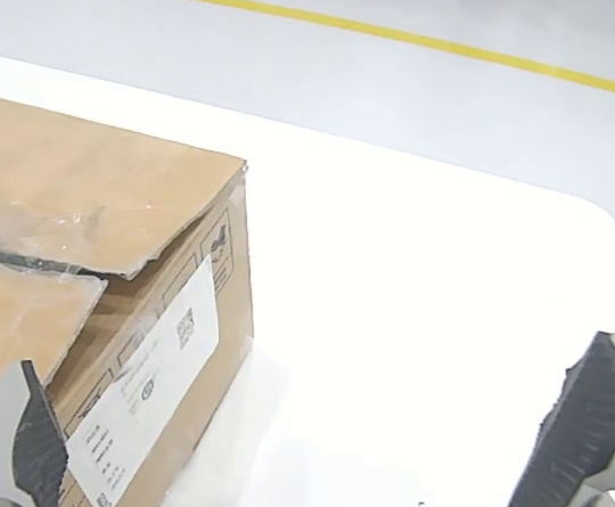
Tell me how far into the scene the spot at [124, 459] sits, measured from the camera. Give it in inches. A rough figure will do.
10 inches.
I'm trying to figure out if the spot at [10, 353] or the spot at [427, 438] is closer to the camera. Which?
The spot at [10, 353].
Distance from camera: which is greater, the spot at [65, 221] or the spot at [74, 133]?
The spot at [74, 133].
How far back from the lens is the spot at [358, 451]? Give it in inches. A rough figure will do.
14 inches.
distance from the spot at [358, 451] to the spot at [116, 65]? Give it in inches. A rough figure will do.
76 inches.
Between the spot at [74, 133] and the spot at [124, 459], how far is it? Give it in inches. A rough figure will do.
7 inches.
